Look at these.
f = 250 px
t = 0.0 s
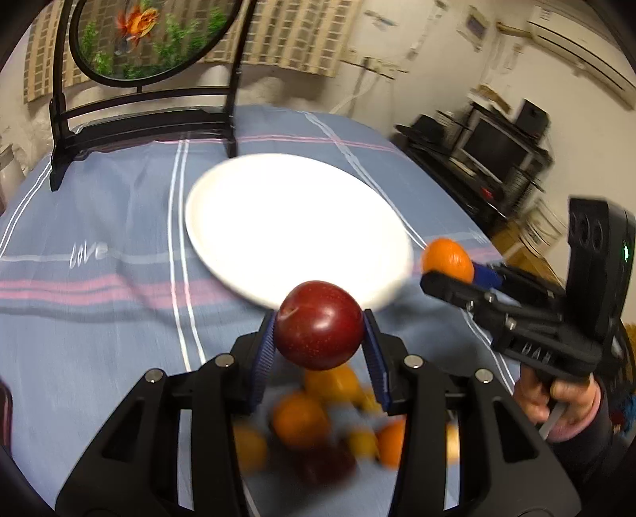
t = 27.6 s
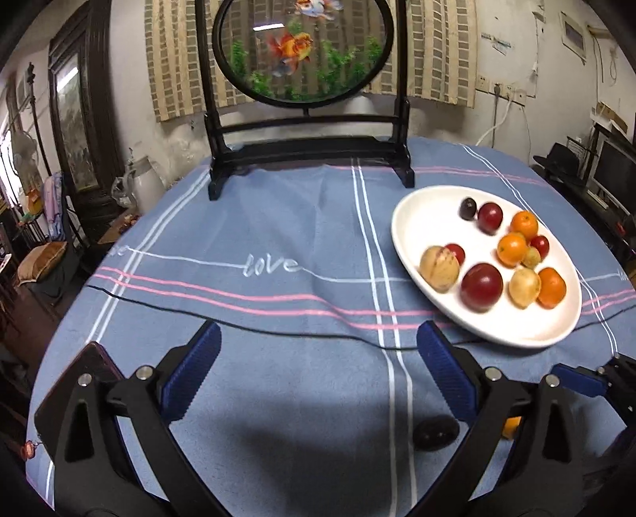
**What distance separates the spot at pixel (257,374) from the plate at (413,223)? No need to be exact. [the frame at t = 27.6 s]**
23 centimetres

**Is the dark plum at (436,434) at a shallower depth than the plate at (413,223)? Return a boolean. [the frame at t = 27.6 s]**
true

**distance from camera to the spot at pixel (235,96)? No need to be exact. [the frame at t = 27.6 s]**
80 centimetres

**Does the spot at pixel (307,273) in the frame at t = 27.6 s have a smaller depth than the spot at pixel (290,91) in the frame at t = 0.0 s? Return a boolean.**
true

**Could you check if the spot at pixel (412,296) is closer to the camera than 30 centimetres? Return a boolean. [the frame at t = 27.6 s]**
true

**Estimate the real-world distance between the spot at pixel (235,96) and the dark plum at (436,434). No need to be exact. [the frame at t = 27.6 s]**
109 centimetres

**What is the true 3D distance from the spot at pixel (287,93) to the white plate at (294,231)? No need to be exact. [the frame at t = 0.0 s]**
97 centimetres

